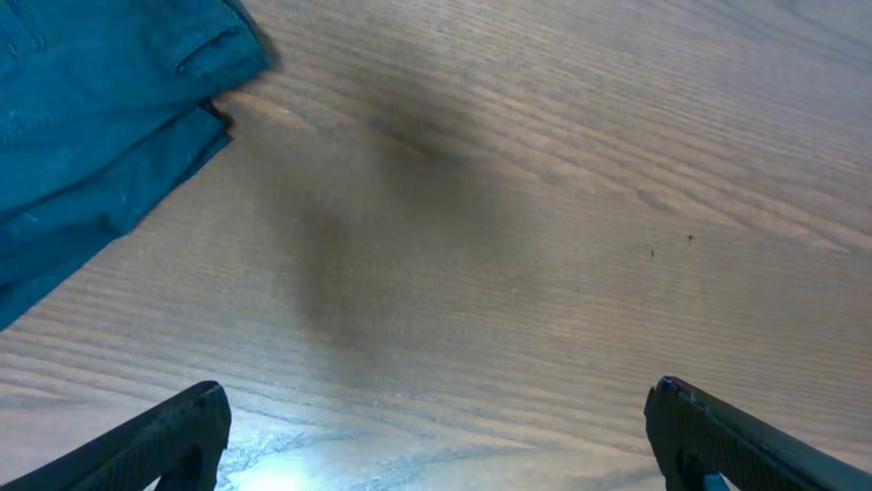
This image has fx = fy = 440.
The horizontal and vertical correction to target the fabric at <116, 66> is 169 mm to the left and 56 mm up.
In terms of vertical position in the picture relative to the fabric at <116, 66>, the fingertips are further down.
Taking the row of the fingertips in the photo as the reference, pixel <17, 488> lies below it.
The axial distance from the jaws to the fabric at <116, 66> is 177 mm.
